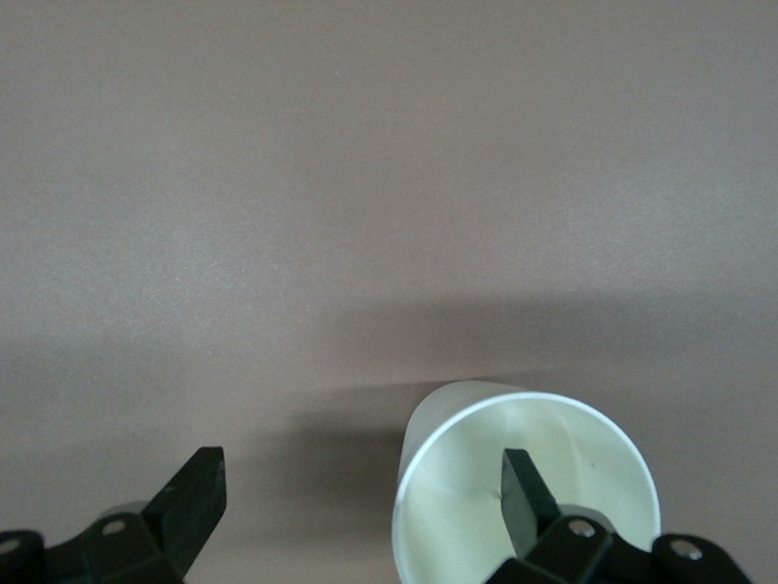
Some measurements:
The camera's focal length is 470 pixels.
The cup near (486, 426) sideways from the fingers: how far? (in mm) Number only. Positive means right.
53
would 70 millimeters of forward travel leave the gripper short of the cup near (486, 426)
Reply YES or NO.
NO
